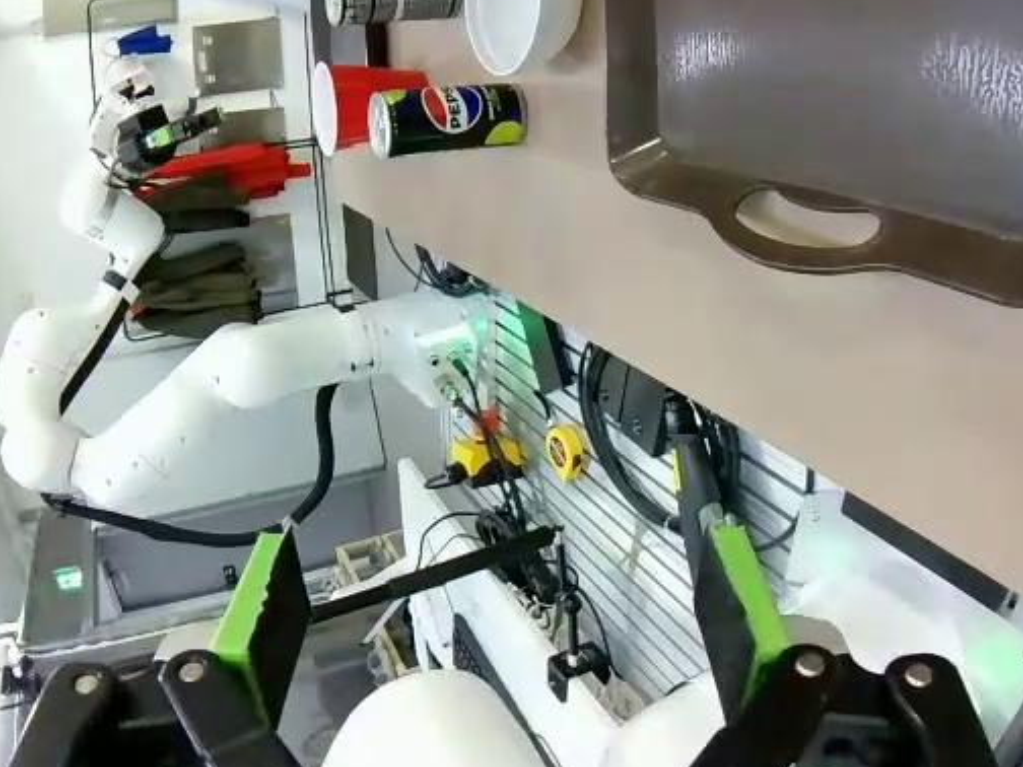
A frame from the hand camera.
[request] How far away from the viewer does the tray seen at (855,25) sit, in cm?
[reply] 27.1 cm
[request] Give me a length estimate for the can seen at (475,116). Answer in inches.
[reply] 4.7 in
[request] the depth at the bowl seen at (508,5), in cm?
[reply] 50.4 cm
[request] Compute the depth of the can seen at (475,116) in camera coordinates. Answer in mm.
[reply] 541 mm
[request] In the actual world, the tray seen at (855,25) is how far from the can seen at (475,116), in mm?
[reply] 319 mm
